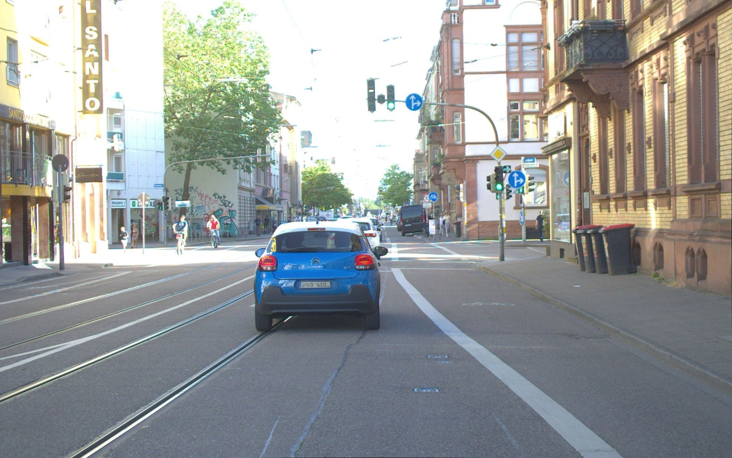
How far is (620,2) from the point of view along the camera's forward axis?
31417 mm

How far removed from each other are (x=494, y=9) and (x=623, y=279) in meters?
50.9

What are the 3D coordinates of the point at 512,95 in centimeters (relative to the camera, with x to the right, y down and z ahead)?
(863, -741, 7589)

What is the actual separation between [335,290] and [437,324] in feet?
8.43

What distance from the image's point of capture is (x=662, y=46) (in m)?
26.5

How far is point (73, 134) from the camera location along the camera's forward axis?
51381 mm

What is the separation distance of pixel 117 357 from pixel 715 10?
11.6 m

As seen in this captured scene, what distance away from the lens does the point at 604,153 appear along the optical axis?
1350 inches

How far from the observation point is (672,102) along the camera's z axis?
1036 inches

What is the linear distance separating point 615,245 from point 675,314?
10.1 metres

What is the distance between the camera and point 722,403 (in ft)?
35.9

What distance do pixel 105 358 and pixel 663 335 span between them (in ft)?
21.9

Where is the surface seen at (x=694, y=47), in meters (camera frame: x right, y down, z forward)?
(5.91, -3.13, 23.35)

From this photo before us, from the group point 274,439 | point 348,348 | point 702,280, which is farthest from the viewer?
point 702,280

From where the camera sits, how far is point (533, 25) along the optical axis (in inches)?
2983

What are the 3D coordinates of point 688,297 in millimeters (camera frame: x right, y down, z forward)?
(5264, 1169, 21181)

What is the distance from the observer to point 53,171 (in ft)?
160

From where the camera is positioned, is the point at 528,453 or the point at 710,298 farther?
the point at 710,298

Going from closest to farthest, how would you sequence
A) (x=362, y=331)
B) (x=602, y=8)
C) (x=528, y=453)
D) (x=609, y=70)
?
(x=528, y=453) < (x=362, y=331) < (x=609, y=70) < (x=602, y=8)

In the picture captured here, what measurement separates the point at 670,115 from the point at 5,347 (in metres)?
15.0

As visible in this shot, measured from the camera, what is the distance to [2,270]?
40337 mm

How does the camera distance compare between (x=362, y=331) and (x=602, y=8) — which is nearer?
(x=362, y=331)

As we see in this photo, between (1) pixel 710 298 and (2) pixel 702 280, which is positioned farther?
(2) pixel 702 280
